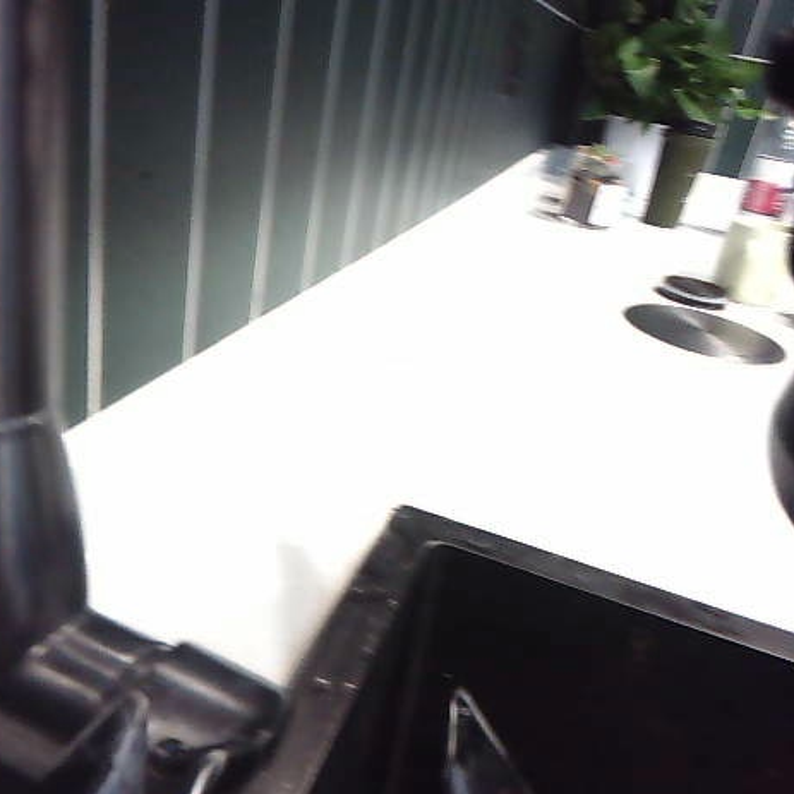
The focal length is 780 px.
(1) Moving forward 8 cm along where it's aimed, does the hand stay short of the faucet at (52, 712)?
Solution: no
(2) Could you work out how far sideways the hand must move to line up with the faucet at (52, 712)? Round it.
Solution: It's 6 cm left.
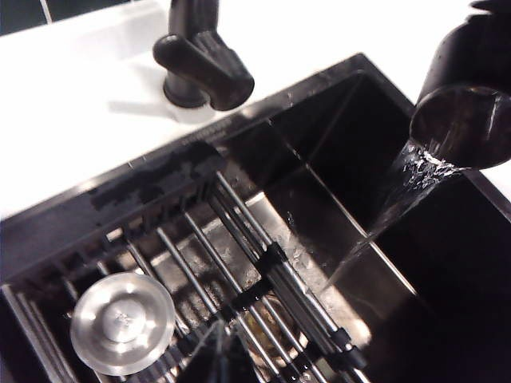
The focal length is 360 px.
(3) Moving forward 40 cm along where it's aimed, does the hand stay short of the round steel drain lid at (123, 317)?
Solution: no
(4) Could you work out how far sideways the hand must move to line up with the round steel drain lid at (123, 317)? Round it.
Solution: It's 11 cm left.
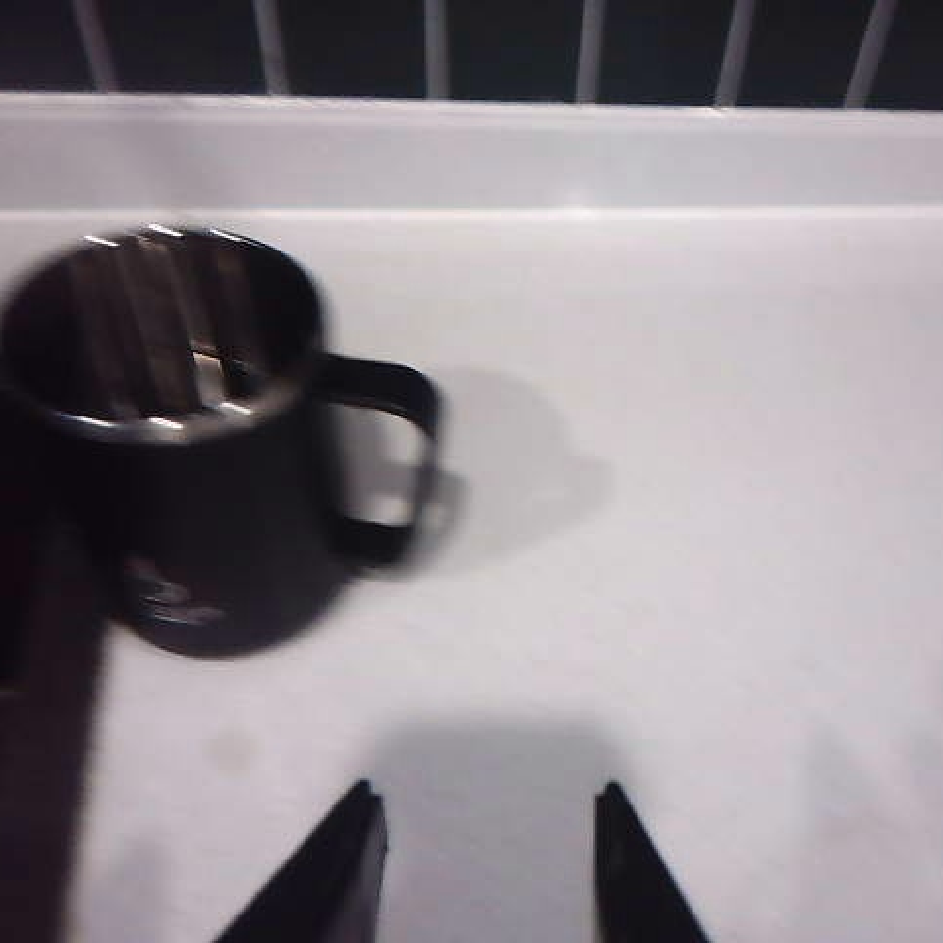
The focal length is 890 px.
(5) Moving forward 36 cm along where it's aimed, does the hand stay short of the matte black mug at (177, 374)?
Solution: no
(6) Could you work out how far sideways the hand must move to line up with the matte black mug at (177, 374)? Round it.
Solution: It's 12 cm left.
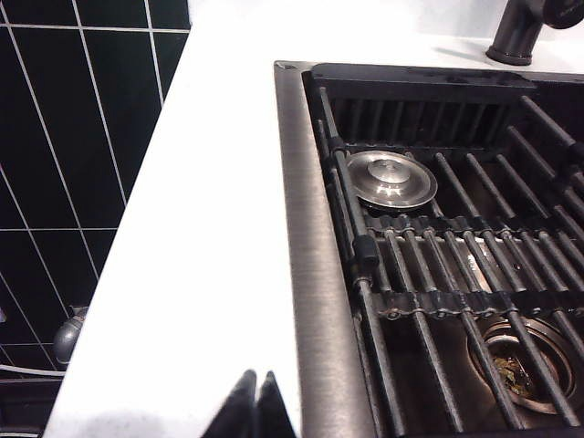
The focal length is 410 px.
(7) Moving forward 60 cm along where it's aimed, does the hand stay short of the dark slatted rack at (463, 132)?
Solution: no
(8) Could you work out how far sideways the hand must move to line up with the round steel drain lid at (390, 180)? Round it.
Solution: It's 8 cm right.
